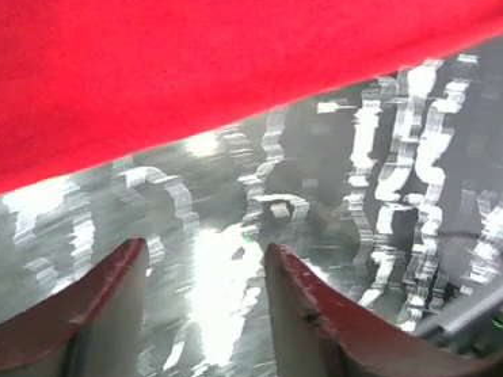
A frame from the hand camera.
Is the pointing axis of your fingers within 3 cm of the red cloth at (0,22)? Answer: No.
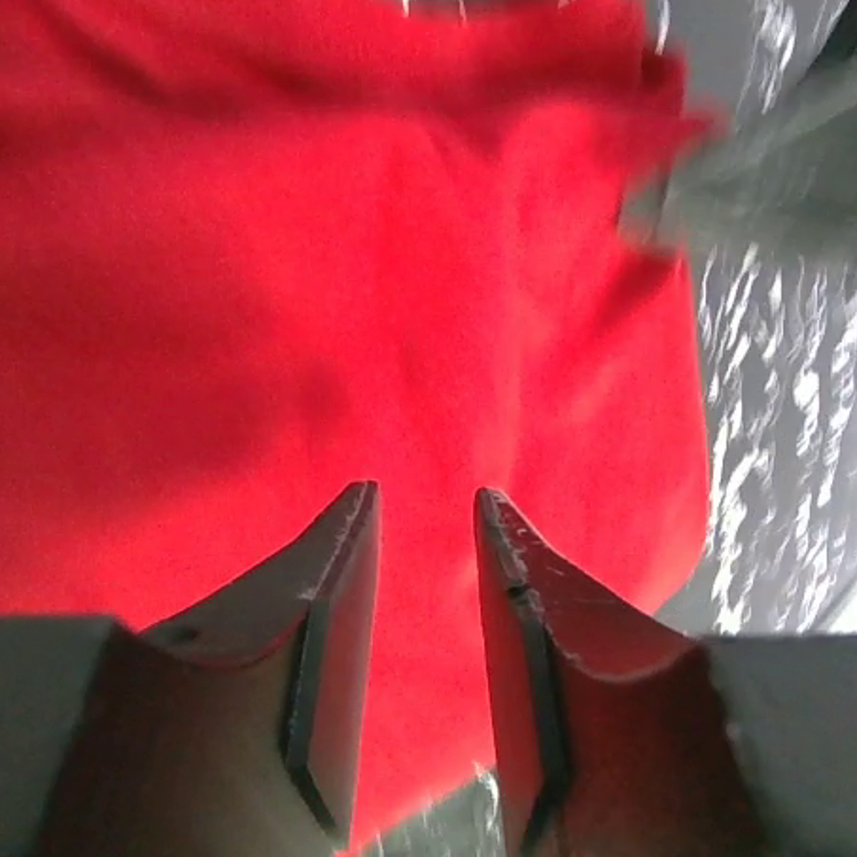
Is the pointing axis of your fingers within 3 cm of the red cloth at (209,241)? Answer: No.
